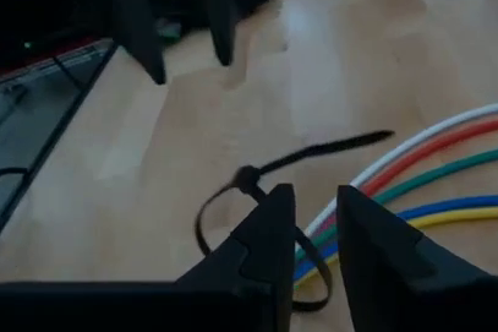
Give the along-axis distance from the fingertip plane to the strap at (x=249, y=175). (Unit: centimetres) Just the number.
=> 15.7
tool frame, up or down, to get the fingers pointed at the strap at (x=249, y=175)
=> down
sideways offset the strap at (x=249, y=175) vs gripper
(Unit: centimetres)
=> left 2.9
